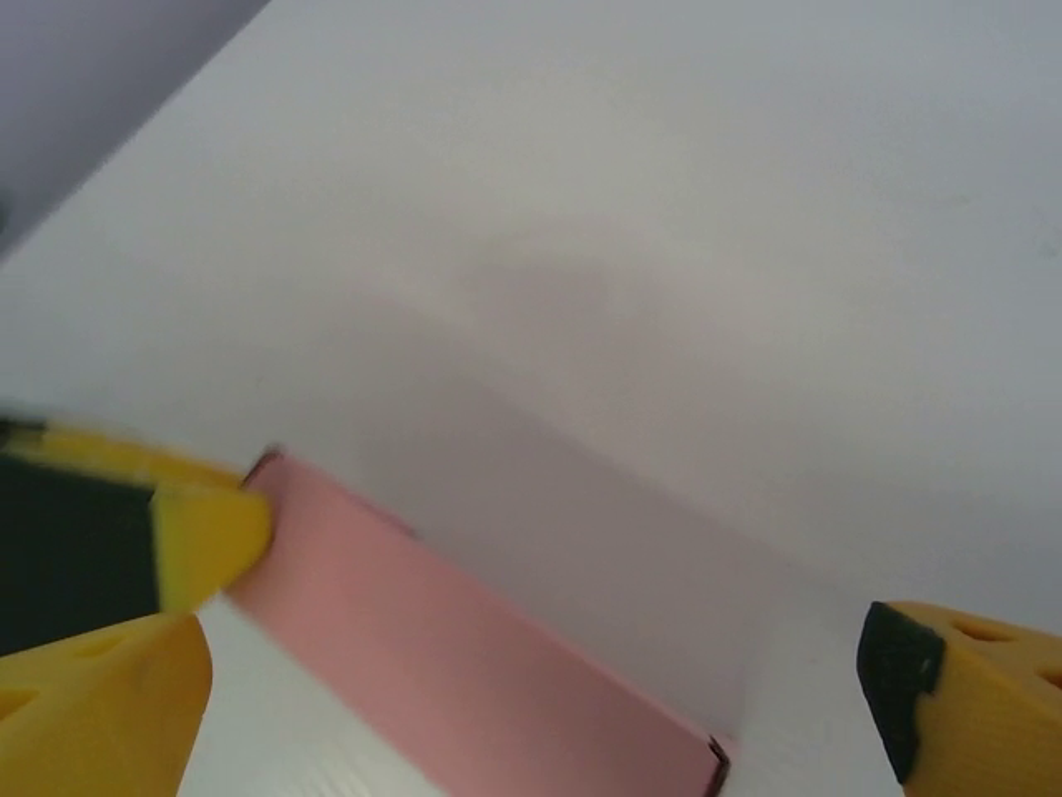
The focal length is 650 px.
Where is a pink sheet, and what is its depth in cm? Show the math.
Pixel: (500, 713)
Edge pixels: (399, 748), (501, 600)
Span in pixels = √((501 − 399)² + (748 − 600)²) = 180 px
Real span ≈ 4.3 cm
Depth = focal length × real span / span in pixels = 650 × 4.3 / 180 = 15.5 cm
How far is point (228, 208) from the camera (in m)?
0.415
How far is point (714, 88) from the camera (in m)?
0.343
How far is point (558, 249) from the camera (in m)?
0.324
